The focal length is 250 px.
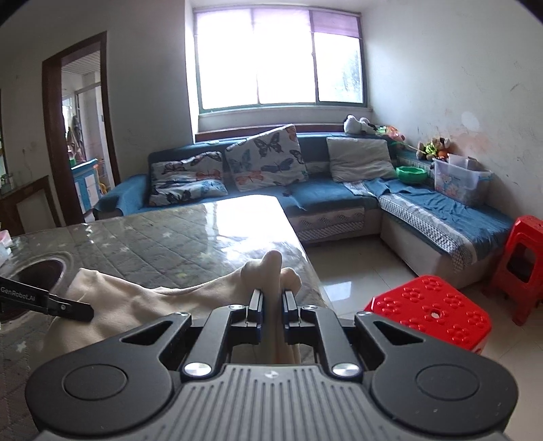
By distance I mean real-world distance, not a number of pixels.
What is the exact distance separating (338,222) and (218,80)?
2.14 meters

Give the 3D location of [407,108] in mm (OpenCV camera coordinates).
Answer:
(1359, -1291, 2040)

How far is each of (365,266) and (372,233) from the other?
1.018 ft

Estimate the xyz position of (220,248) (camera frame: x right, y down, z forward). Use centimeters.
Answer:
(-9.1, 2.3, 43.8)

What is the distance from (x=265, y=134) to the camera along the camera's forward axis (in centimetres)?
193.0

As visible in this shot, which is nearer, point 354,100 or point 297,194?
point 297,194

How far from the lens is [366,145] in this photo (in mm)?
2034

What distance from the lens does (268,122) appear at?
260.6 centimetres

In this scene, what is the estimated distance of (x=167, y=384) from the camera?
1.92 inches

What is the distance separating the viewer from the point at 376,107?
2560 millimetres

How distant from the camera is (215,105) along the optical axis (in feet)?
8.45

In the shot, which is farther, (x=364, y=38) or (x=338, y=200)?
(x=364, y=38)

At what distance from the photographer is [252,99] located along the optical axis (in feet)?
8.57

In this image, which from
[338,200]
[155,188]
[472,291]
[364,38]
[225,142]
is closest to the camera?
[472,291]

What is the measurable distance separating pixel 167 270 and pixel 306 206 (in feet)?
4.24

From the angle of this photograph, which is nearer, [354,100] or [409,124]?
[409,124]

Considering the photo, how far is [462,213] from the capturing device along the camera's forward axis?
3.983 ft

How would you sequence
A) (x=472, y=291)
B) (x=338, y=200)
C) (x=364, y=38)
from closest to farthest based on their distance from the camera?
(x=472, y=291) → (x=338, y=200) → (x=364, y=38)

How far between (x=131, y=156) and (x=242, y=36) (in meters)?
1.84

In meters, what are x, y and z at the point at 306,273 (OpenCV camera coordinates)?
(0.048, 0.054, 0.355)

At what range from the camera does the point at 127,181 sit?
1709 millimetres

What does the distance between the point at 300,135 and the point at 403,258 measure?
4.508ft

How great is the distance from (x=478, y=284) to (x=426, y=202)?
63.2 centimetres
